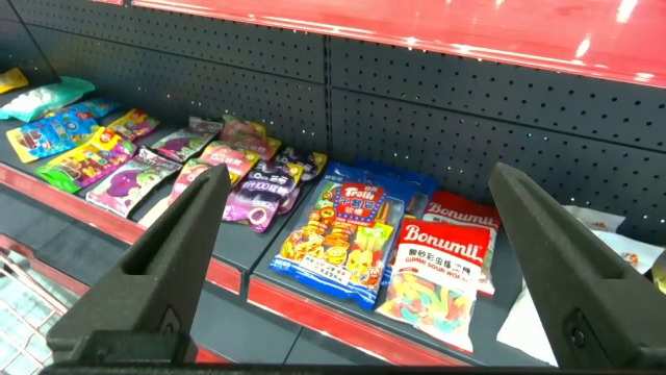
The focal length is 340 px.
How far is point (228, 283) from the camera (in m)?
0.54
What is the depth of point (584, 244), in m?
0.09
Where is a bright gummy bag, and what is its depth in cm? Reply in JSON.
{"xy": [354, 234], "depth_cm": 52.0}
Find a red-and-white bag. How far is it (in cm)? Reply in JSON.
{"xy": [442, 272], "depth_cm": 47.2}
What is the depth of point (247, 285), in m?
0.53
